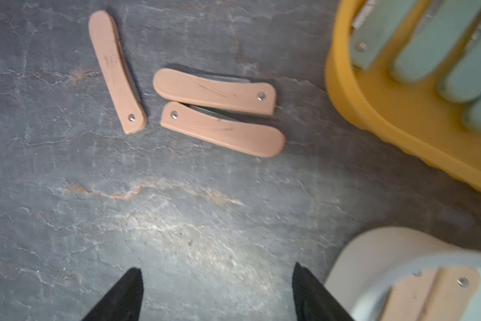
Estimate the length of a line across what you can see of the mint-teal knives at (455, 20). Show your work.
Physical span: about 2.0 cm
Edges: (440, 8), (467, 29)
Span in pixels = sqrt((467 - 440)^2 + (29 - 8)^2) = 34 px
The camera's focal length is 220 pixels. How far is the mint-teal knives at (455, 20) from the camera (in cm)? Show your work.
Depth = focal length * physical span / span in pixels = 220 * 2.0 / 34 = 12.9 cm
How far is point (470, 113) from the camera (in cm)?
13.8
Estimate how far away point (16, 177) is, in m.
0.227
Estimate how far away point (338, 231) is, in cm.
16.7
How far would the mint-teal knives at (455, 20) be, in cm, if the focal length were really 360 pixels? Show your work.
Depth = focal length * physical span / span in pixels = 360 * 2.0 / 34 = 21.2 cm
